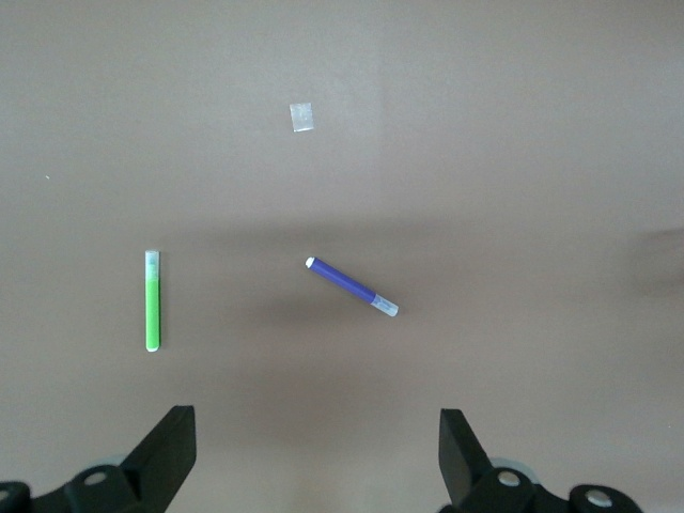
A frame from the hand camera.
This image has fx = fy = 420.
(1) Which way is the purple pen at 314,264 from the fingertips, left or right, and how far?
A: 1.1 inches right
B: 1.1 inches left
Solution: B
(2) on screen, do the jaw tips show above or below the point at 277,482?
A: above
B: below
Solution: A
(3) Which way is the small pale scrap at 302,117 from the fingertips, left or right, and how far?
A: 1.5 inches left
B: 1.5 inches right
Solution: A
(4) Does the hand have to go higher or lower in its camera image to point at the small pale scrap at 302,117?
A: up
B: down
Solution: A
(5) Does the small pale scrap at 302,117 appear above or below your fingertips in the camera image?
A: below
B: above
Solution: B
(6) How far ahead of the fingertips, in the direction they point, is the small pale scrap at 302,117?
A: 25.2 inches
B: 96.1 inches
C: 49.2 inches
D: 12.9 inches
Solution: D
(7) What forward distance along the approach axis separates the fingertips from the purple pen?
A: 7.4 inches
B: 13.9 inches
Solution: B
